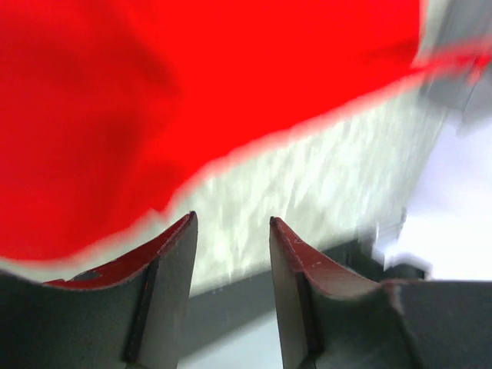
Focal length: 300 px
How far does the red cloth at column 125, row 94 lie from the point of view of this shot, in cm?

21.0

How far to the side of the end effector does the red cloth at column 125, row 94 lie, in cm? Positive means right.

-7.9

